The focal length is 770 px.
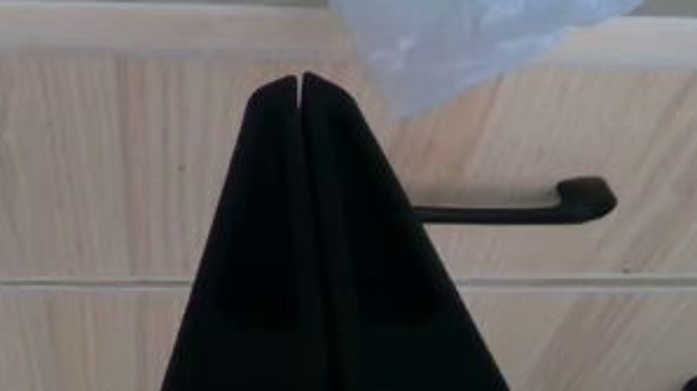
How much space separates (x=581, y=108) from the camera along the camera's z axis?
318 millimetres

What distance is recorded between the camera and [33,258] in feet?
1.117

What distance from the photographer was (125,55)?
263mm

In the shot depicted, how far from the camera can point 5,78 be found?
263 millimetres

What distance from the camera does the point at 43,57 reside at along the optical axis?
258 millimetres

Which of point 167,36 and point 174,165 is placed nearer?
point 167,36

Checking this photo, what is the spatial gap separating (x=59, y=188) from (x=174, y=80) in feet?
0.253

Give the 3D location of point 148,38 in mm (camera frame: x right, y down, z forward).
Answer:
(-70, -55, 257)

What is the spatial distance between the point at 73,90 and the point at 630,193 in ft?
0.816

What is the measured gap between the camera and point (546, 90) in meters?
0.308

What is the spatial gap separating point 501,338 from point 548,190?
0.380ft

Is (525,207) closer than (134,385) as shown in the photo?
Yes

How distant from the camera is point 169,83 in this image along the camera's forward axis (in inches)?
10.88

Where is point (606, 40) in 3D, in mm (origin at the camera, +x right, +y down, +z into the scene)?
(96, -58, 291)

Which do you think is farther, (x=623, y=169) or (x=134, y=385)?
(x=134, y=385)

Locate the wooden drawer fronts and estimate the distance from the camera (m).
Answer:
[83, 165], 0.300 m

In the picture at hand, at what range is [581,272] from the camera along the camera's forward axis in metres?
0.402

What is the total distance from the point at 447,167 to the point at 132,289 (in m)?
0.163
